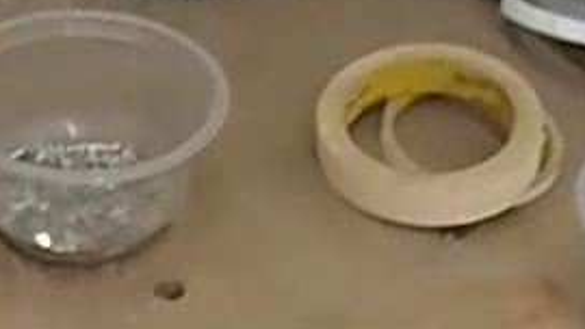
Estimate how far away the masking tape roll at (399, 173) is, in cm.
58.6
